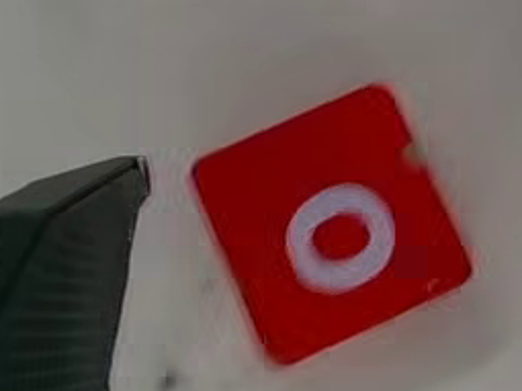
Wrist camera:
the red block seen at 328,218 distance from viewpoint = 12 centimetres.
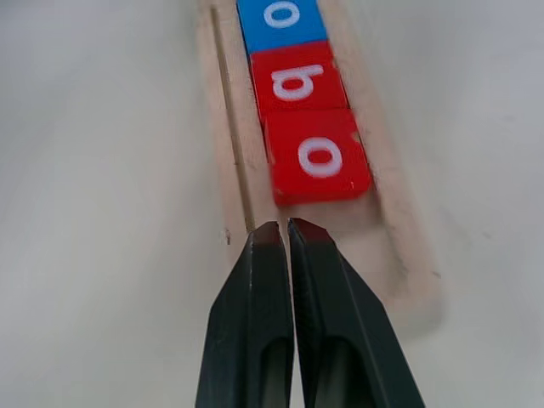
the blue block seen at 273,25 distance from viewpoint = 13 centimetres.
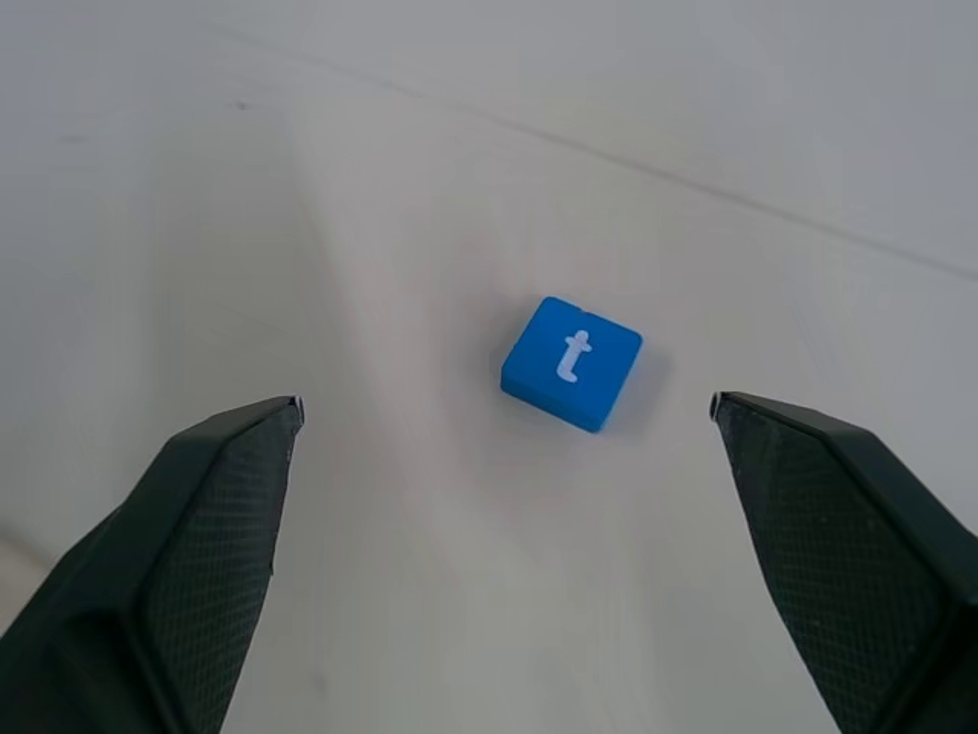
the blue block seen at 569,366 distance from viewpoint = 17 centimetres.
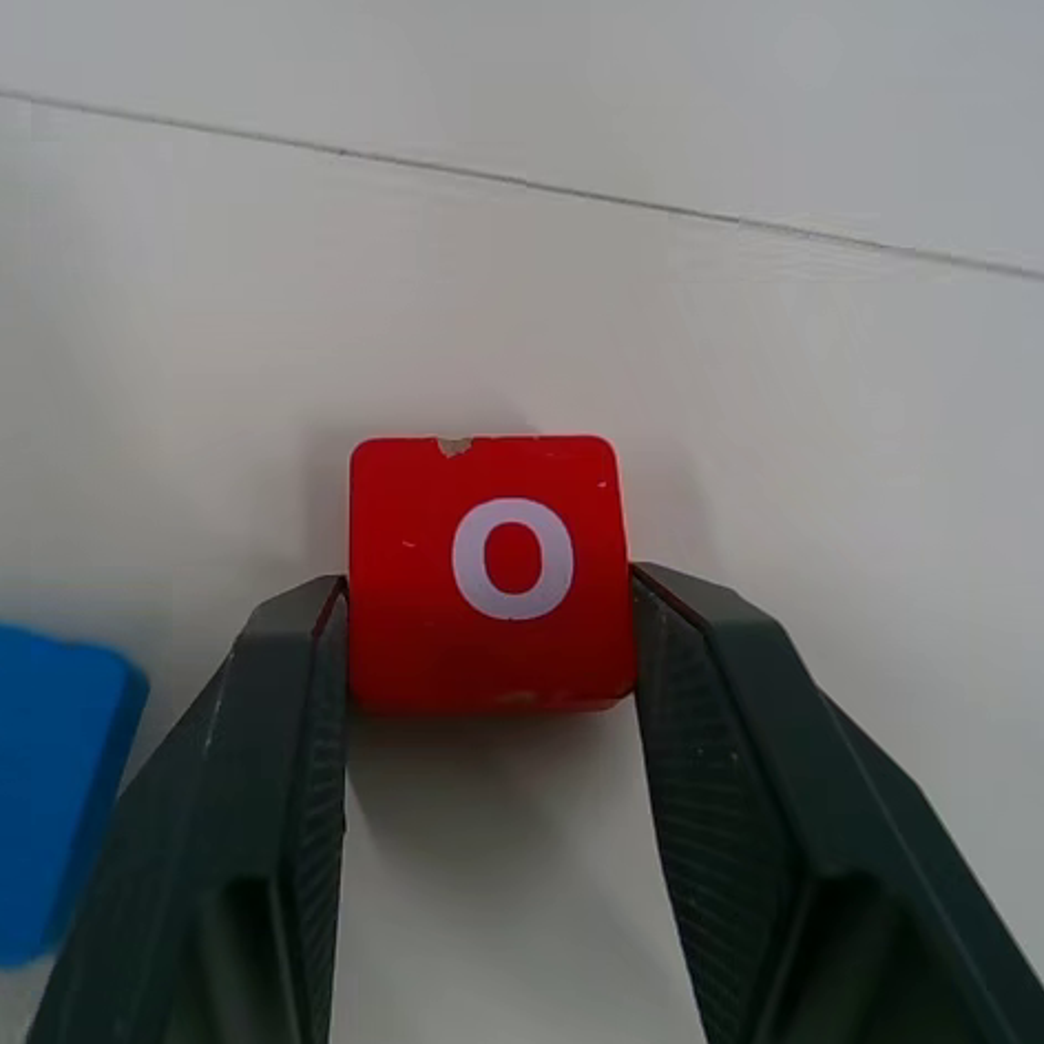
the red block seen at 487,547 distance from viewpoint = 10 centimetres.
